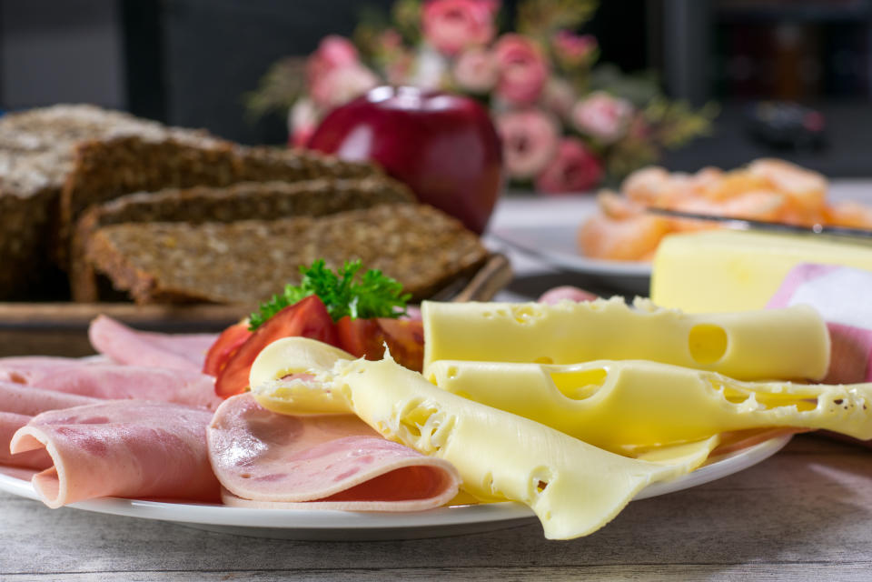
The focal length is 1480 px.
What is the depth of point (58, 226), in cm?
56.6
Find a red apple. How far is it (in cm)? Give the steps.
Pixel: (422, 146)
Opposite edges: (333, 110), (500, 179)
Size in pixels = sqrt((500 - 333)^2 + (179 - 110)^2) = 181 px
True size: about 8.3 cm
Depth = focal length * true size / size in pixels = 1480 * 8.3 / 181 = 67.9 cm
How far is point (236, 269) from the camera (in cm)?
52.3
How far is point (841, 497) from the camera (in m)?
0.36
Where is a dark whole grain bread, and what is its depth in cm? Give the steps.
Pixel: (282, 253)
Opposite edges: (91, 261), (480, 245)
Size in pixels = sqrt((480 - 91)^2 + (261 - 245)^2) = 389 px
True size: about 14.2 cm
Depth = focal length * true size / size in pixels = 1480 * 14.2 / 389 = 54.0 cm
